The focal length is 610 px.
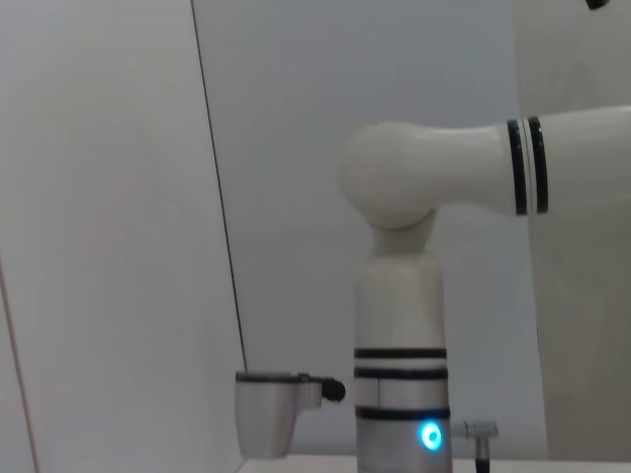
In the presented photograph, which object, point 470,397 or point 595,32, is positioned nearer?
point 470,397

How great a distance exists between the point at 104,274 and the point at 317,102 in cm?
35.6

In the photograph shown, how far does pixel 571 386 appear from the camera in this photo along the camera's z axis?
168.4 centimetres

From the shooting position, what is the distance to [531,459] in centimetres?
78.6

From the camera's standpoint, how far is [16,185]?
49.3 centimetres

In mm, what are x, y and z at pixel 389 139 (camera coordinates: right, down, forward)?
(55, -71, 454)

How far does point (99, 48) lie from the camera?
0.613 metres

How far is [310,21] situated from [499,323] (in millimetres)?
448

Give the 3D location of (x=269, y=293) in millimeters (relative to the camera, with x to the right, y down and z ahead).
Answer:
(-64, 79, 850)

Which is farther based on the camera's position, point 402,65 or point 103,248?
point 402,65

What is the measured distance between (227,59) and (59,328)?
43.5cm

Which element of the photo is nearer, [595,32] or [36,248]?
[36,248]

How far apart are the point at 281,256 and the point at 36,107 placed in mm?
392

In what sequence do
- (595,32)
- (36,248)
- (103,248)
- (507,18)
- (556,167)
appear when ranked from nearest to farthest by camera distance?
(556,167) < (36,248) < (103,248) < (507,18) < (595,32)

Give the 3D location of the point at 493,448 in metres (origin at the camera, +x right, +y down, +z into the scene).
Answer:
(0.230, 0.274, 0.803)

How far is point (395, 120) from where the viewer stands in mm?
775

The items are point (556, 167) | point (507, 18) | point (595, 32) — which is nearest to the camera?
point (556, 167)

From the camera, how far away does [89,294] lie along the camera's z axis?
565mm

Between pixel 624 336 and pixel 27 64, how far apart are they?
1599 millimetres

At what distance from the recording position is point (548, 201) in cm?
44.2

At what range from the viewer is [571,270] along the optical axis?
1.664 metres

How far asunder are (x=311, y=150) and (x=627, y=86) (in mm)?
1130

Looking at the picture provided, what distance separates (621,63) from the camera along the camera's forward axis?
156.7 cm
